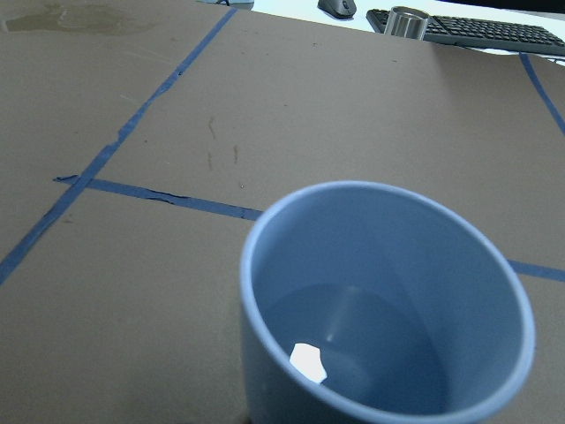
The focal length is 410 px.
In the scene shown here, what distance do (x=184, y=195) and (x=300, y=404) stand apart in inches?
8.29

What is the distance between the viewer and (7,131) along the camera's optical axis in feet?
1.03

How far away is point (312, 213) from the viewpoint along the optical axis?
14.1 cm

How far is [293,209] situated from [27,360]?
0.15m

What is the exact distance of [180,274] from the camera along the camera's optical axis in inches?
9.21

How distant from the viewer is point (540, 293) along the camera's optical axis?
255 millimetres

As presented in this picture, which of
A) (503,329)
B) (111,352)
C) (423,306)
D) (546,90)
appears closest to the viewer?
(503,329)

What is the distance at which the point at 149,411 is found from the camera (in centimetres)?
17.9

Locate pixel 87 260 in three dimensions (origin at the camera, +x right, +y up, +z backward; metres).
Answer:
(-0.112, -0.028, -0.234)

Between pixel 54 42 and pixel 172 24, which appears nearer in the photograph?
pixel 54 42

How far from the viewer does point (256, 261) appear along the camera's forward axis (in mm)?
125

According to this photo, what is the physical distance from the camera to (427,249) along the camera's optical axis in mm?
143

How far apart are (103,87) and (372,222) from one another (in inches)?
12.84

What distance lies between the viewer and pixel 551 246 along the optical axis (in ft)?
0.95

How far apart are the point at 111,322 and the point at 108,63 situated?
0.31 m

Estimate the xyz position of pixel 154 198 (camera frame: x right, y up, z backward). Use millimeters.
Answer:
(-87, 8, -278)

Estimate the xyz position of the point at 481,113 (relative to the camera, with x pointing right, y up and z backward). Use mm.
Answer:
(207, 102, -427)

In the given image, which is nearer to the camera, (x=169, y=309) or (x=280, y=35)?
(x=169, y=309)

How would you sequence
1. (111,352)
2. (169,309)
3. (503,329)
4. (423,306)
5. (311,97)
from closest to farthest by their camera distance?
(503,329)
(423,306)
(111,352)
(169,309)
(311,97)

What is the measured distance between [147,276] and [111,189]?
81 mm

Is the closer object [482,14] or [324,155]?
[324,155]

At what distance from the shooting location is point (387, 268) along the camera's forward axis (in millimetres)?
158

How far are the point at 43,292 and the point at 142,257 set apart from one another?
53mm
